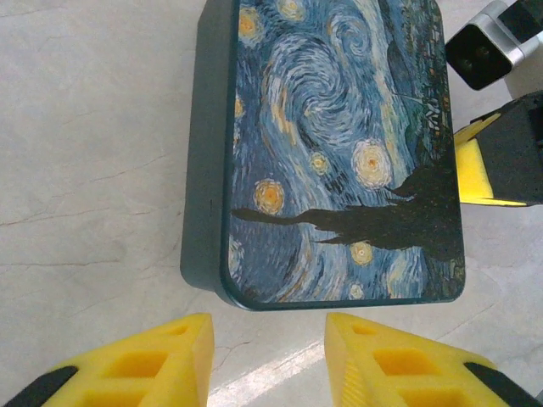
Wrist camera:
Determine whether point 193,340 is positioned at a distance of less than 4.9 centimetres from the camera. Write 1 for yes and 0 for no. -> 0
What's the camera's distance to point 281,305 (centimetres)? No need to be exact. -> 12
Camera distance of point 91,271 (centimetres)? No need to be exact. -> 16
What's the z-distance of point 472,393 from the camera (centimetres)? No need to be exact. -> 5
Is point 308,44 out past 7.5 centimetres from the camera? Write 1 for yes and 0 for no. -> 1
